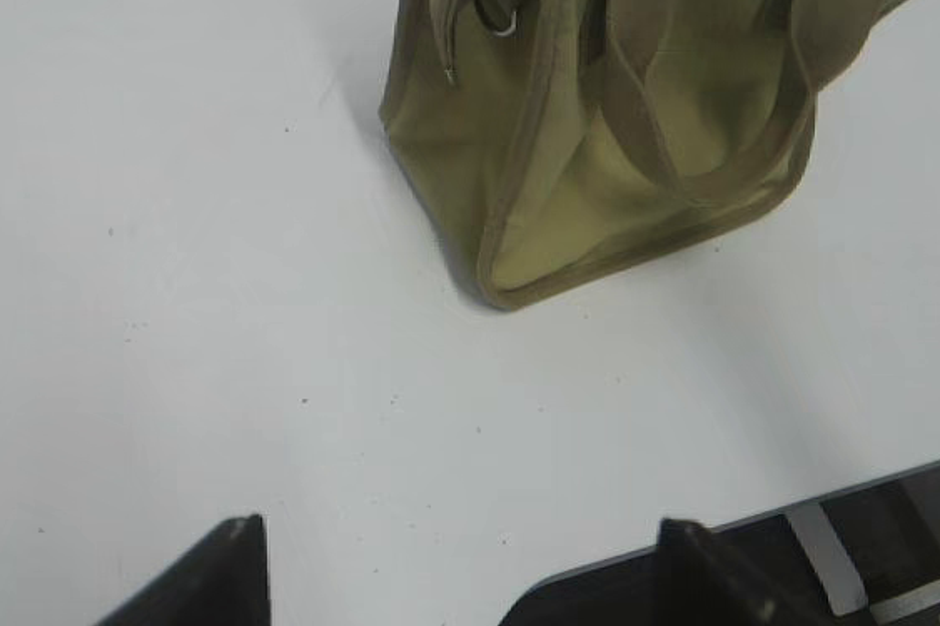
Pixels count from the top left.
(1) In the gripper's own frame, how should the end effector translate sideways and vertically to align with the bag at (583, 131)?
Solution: Right: 5.7 centimeters, up: 4.0 centimeters.
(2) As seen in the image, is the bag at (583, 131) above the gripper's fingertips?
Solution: Yes.
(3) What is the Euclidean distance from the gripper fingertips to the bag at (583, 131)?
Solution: About 29.7 centimeters.
